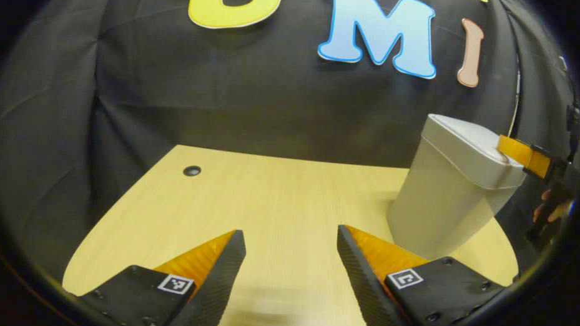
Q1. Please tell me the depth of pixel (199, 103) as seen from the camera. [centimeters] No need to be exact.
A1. Roughly 57 cm.

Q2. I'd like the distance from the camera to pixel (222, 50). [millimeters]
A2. About 467 mm.

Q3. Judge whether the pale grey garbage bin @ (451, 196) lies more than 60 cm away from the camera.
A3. no

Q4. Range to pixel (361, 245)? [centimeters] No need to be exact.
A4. 12 cm.

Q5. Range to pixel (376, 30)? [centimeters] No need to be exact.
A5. Roughly 41 cm from the viewpoint.

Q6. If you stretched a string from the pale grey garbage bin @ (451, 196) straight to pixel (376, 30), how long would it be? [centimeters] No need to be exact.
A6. About 52 cm, straight-line.

